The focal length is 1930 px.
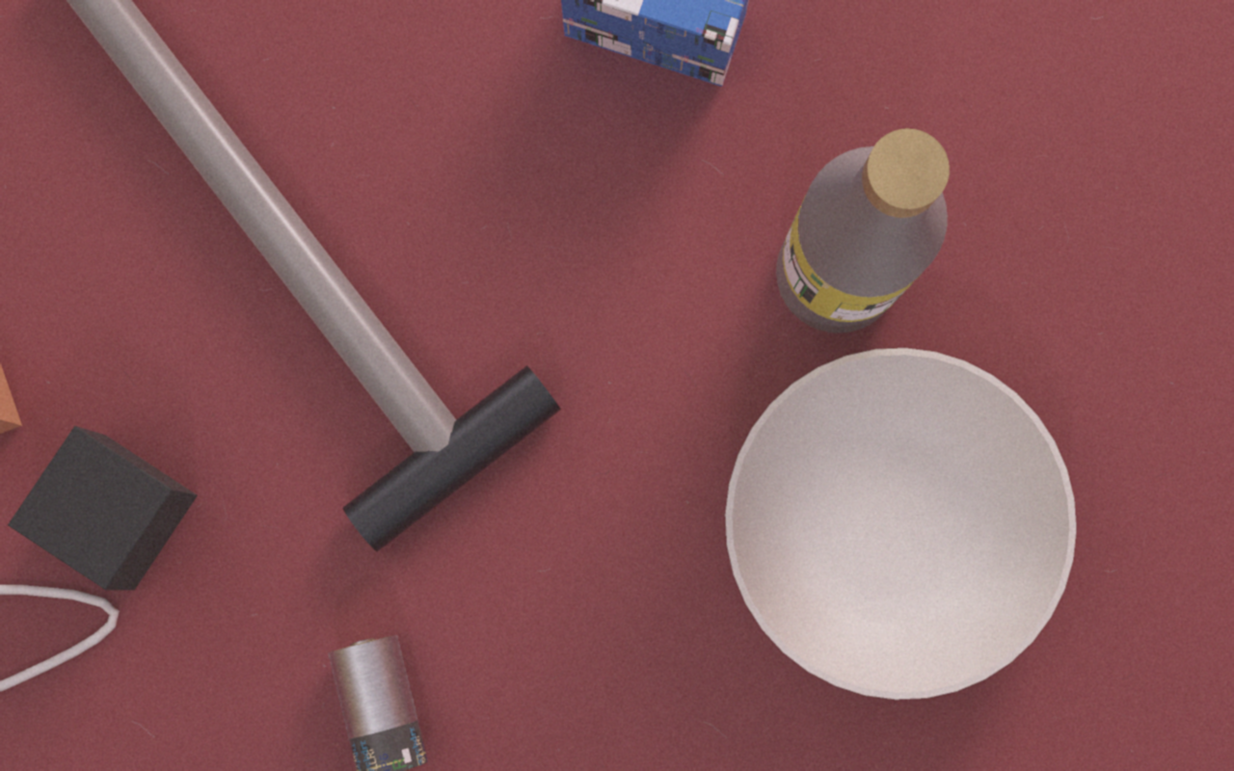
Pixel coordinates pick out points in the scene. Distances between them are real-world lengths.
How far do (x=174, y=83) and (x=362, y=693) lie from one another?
11.95 inches

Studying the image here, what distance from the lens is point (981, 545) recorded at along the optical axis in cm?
92.1

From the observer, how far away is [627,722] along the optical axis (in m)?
0.917

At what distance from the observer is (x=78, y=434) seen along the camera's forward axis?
2.881 feet

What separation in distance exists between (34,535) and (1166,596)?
528 mm

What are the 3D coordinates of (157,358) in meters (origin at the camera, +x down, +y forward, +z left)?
(-0.013, 0.936, 0.222)

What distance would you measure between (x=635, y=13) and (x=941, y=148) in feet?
0.711

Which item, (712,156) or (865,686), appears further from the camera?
(712,156)

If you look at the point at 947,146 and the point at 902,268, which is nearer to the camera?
the point at 902,268

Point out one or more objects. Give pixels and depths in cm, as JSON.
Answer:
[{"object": "bowl", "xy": [900, 523], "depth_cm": 92.3}, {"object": "hammer", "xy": [325, 294], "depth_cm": 91.3}]

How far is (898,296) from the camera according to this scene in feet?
2.800

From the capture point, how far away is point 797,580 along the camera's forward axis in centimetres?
91.4

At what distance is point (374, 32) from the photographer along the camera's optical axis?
0.953m

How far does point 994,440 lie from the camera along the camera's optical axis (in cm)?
91.3

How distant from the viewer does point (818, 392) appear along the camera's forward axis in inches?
35.61

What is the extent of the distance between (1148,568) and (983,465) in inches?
3.70

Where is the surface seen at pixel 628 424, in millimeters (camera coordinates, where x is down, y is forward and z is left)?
(19, 932, -5)

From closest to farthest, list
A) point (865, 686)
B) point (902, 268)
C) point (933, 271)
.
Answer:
1. point (902, 268)
2. point (865, 686)
3. point (933, 271)
